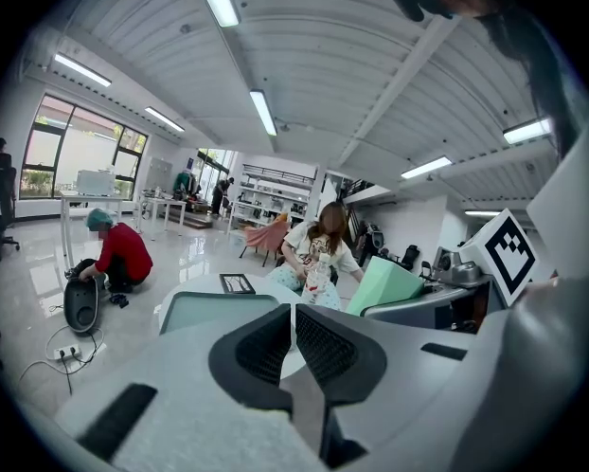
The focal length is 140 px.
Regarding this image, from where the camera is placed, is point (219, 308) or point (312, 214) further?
point (312, 214)

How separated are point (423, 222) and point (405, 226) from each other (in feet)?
2.403

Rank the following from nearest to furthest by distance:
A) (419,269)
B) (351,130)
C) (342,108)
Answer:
(342,108) < (351,130) < (419,269)

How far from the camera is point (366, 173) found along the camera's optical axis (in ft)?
12.297

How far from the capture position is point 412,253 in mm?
3751

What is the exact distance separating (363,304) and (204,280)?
56.0 centimetres

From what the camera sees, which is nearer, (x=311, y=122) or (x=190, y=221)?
(x=311, y=122)

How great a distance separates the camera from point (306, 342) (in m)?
0.088

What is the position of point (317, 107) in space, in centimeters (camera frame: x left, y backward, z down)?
(-38.9, -186.8, -210.2)

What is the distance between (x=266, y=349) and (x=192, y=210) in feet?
18.140

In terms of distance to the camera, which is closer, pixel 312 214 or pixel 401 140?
pixel 401 140

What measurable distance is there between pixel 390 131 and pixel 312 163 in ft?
7.340

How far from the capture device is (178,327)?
25.4 cm

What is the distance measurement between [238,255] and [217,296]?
231.8 cm

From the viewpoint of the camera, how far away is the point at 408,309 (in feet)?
0.291

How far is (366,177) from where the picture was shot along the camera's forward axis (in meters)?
3.772

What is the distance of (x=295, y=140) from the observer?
3142 millimetres

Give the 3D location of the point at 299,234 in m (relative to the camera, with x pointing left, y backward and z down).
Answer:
(-0.042, -1.143, -0.011)

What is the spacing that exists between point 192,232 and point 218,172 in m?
2.821

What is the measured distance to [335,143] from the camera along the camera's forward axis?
2848mm

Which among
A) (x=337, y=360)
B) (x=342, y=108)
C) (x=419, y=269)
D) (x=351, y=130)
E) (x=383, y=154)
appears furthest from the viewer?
(x=419, y=269)

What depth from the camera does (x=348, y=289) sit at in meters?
2.477

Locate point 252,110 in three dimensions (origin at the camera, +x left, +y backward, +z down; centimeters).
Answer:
(79.7, -215.9, -240.7)
